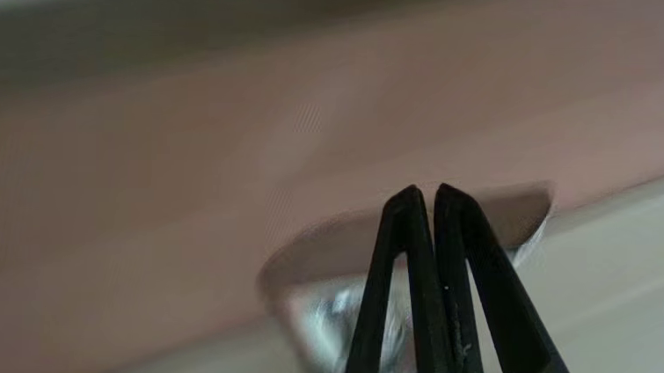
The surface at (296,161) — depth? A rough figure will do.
239 millimeters
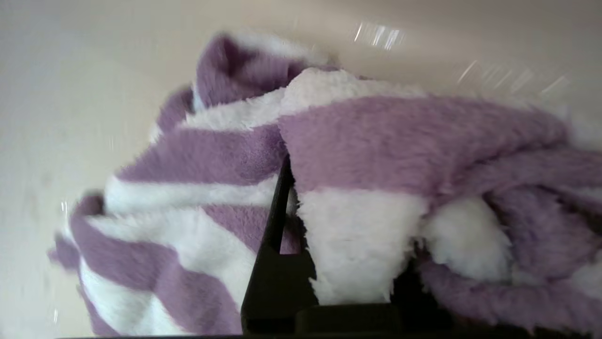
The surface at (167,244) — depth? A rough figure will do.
136 millimeters
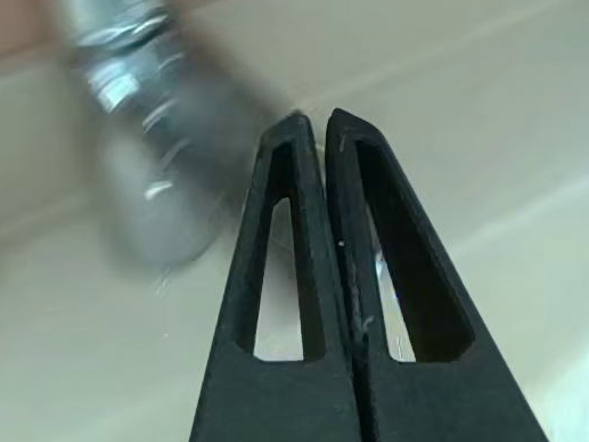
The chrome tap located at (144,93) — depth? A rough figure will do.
250 millimeters
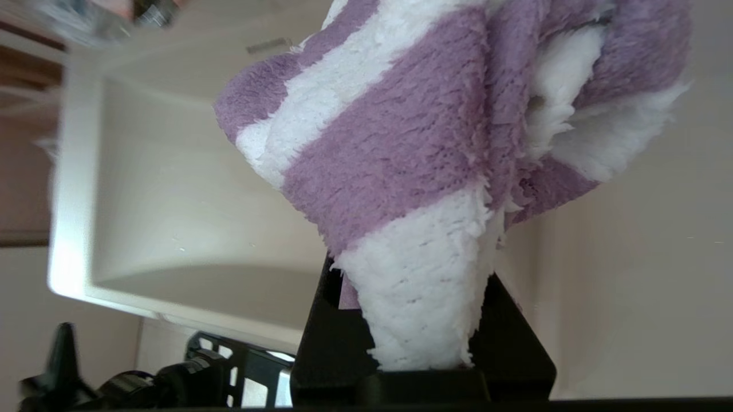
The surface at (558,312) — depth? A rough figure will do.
296 millimeters
